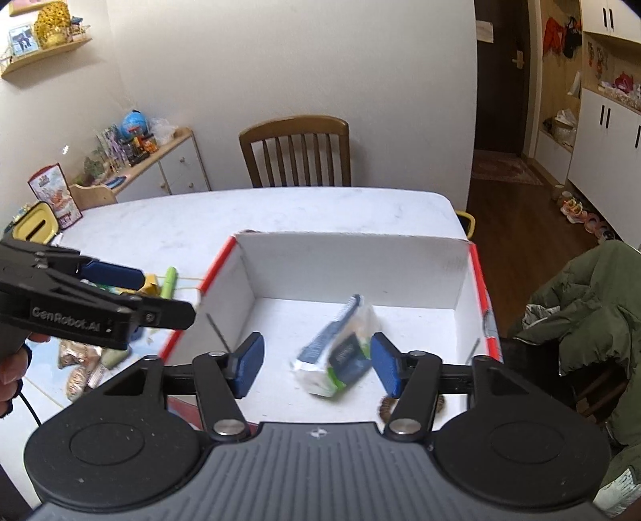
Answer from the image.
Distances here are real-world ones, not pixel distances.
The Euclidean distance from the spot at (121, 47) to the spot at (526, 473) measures 177 cm.
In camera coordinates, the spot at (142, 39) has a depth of 92 cm.
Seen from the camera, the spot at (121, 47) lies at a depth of 94 cm.
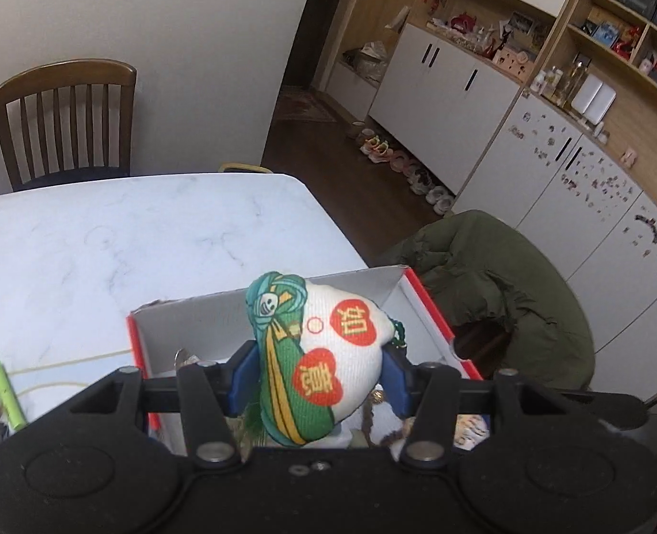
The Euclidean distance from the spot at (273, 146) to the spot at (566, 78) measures 185 cm.
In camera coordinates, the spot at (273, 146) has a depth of 214 cm.
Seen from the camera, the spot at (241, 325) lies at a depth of 32 cm.
